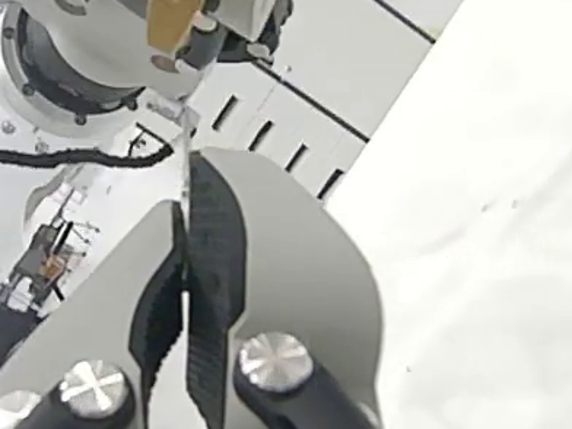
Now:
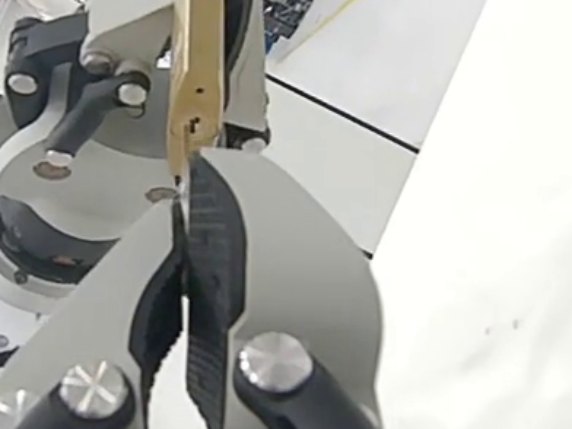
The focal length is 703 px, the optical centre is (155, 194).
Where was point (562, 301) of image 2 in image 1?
[540, 193]
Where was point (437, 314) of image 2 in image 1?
[418, 193]
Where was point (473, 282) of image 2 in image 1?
[459, 167]
